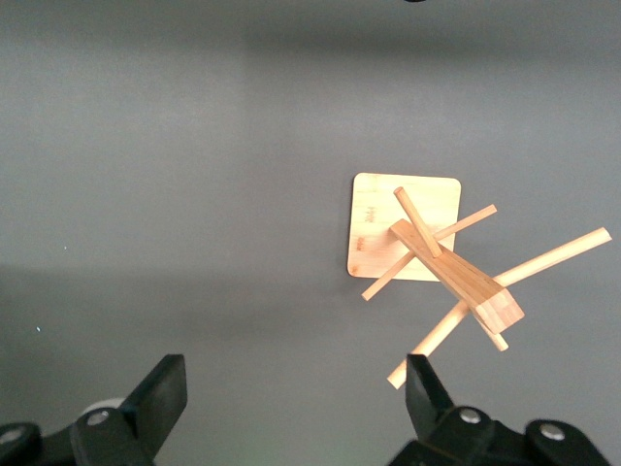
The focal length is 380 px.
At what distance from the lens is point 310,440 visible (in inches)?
25.69

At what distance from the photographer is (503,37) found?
0.540 meters

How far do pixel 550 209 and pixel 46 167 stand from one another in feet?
2.592

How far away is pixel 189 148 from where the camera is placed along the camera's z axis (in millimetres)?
572

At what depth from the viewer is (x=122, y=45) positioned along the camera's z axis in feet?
1.800

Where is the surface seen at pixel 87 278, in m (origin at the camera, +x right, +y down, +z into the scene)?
(-0.368, 0.071, 0.609)

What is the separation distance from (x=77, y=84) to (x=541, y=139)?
0.706 metres

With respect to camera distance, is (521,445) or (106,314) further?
(106,314)

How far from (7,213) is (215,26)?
44.1cm

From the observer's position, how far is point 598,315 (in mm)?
609

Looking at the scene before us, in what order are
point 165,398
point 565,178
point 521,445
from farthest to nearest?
point 565,178, point 165,398, point 521,445

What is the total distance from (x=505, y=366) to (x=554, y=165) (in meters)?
0.336

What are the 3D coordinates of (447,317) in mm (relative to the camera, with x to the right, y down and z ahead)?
(99, 62, 276)

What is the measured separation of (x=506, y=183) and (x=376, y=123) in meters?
0.220

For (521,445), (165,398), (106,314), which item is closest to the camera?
(521,445)

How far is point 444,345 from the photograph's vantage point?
2.037 feet

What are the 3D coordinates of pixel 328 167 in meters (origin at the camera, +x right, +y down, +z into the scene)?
(0.023, -0.102, 0.575)

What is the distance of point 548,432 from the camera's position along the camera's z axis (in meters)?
0.095

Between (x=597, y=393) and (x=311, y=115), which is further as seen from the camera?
(x=597, y=393)

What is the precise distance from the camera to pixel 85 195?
0.586m

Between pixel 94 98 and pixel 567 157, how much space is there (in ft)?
2.373

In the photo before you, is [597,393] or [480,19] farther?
[597,393]

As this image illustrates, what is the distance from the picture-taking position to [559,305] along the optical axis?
608 millimetres
